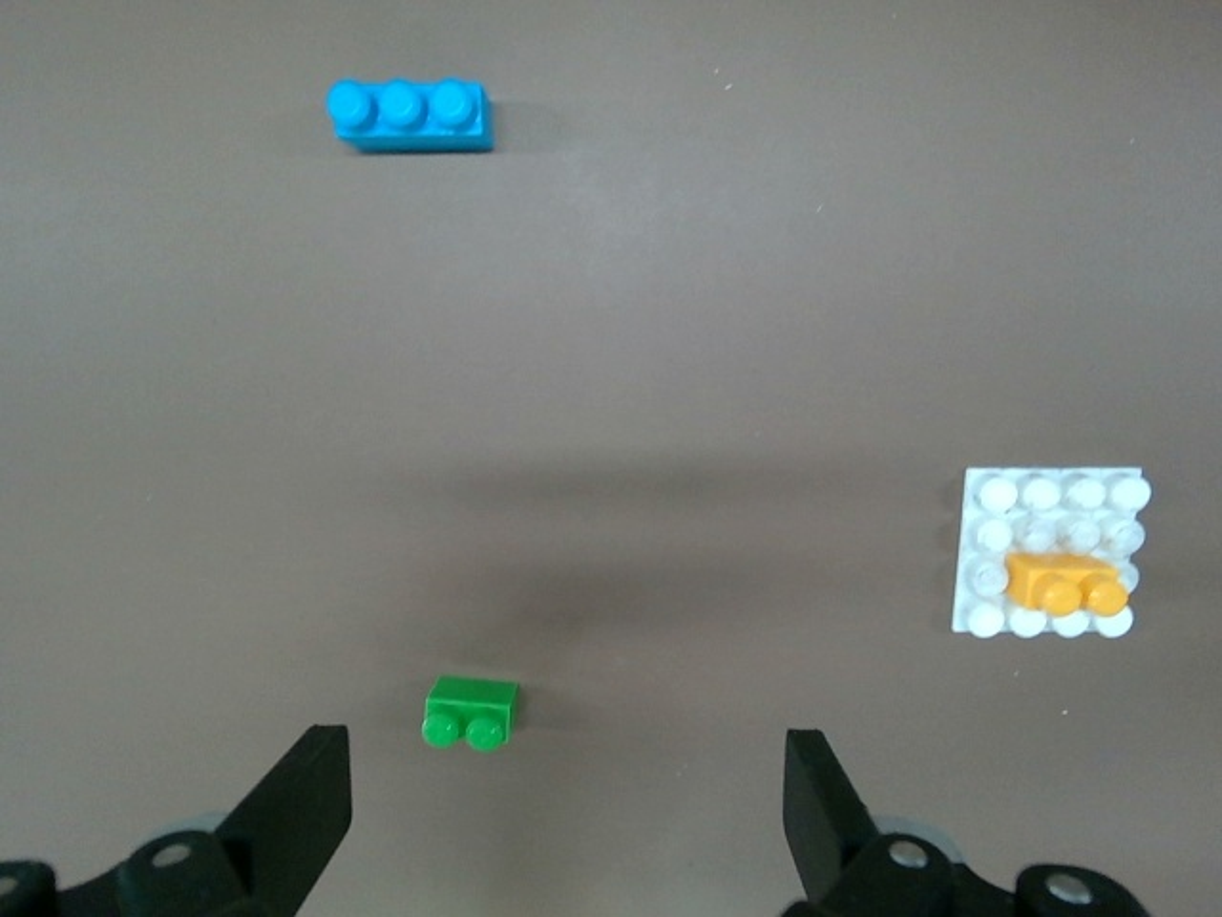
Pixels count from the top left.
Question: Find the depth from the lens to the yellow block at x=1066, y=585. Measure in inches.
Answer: roughly 19.8 in

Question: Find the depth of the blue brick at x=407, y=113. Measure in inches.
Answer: roughly 18.0 in

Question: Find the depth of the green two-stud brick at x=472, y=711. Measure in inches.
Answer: roughly 21.4 in

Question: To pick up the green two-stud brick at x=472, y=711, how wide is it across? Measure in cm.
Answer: roughly 6.7 cm

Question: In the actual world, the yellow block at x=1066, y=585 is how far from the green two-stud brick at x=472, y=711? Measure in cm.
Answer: roughly 42.8 cm

